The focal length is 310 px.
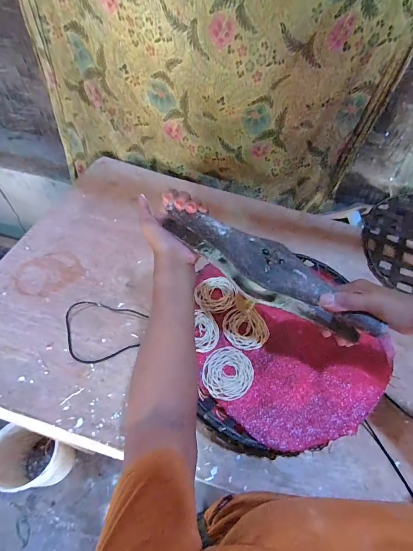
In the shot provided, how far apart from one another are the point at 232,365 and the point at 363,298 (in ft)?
0.710

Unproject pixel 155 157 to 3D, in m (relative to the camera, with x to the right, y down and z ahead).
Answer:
(-0.145, -0.330, 0.934)

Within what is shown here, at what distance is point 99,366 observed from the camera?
1.776 feet

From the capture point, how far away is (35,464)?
1231 mm

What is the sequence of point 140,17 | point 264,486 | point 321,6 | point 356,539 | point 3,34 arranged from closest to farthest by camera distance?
point 356,539 < point 264,486 < point 321,6 < point 140,17 < point 3,34

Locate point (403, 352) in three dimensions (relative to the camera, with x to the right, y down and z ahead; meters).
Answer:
(0.380, 0.150, 0.562)

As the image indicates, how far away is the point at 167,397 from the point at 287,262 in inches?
8.60

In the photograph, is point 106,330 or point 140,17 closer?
point 106,330

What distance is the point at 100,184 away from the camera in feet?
2.703

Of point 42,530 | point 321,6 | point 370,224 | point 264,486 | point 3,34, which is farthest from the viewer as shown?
point 42,530

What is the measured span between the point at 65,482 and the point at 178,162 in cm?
131.0

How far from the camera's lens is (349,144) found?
746mm

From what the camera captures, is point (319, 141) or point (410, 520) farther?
point (319, 141)

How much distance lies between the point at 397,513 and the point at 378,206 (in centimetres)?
74.6

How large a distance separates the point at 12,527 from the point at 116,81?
62.47 inches

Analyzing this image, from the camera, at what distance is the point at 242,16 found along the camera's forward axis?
0.621m

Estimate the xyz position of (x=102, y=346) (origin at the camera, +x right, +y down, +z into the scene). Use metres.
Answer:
(-0.190, 0.134, 0.562)

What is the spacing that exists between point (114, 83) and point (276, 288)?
713mm

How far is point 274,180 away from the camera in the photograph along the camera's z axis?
33.21 inches

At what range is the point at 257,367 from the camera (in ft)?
1.519

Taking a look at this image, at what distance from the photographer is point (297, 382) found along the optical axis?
443 millimetres

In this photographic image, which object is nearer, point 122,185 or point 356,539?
point 356,539

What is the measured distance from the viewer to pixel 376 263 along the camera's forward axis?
2.284ft
